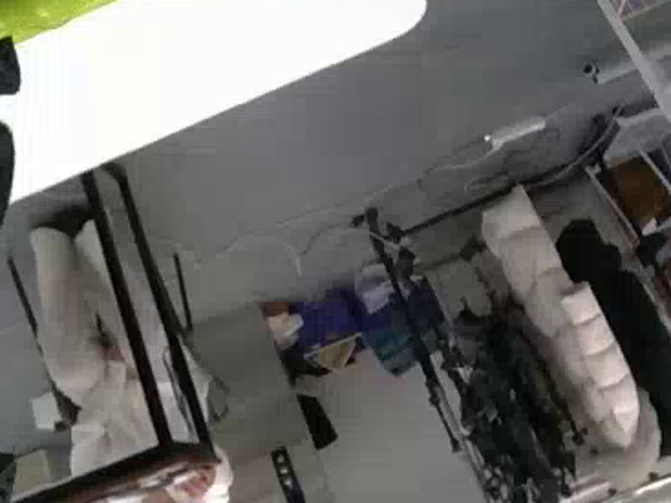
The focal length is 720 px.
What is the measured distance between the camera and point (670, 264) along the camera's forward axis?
428.3cm

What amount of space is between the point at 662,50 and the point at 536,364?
1.403 m

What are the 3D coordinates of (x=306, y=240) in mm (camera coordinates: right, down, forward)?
(-139, -50, 3390)

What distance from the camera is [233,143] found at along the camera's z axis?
244.2 cm

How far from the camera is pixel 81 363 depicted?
2.234m

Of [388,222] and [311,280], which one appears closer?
[388,222]

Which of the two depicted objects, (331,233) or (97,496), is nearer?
(97,496)

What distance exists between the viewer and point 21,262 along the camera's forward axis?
2563mm

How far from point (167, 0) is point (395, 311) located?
357.2 cm

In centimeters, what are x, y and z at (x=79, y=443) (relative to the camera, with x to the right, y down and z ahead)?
(-82.7, 62.1, 226.6)

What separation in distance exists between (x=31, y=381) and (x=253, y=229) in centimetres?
157.5

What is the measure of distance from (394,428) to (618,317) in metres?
2.144

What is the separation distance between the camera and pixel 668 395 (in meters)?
2.930

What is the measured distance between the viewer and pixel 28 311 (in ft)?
9.225

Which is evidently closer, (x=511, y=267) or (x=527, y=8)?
(x=527, y=8)

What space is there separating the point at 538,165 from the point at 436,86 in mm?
1187

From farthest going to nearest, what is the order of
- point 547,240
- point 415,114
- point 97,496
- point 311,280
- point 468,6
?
1. point 311,280
2. point 547,240
3. point 415,114
4. point 468,6
5. point 97,496

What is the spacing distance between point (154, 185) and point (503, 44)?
1.287m

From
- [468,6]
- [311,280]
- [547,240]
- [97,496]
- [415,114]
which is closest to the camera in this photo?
[97,496]

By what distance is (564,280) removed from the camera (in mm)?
3072

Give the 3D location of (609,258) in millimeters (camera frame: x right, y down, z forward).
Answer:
(1208, 34, 3217)

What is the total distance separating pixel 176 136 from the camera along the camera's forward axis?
229.8 centimetres

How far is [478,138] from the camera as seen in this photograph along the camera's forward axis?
3.051m
